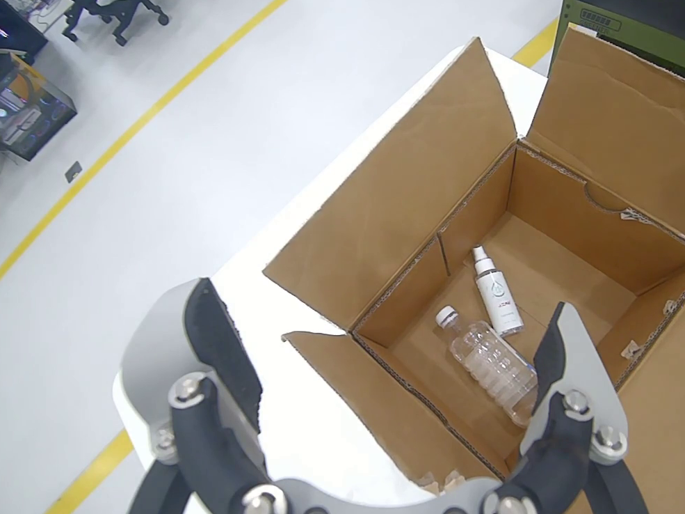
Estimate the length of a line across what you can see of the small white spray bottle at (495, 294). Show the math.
Physical span ≈ 13.7 cm
Endpoints: (476, 246), (511, 334)
Apparent span = √((511 - 476)² + (334 - 246)²) = 95 px
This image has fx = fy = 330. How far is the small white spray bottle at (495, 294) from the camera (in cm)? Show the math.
Distance = focal length · physical span / apparent span = 330 · 13.7 / 95 = 47.6 cm
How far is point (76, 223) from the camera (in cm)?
169.2
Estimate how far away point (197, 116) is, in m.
1.727
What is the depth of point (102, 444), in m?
1.285
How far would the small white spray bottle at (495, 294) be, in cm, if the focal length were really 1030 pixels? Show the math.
Distance = focal length · physical span / apparent span = 1030 · 13.7 / 95 = 148.5 cm
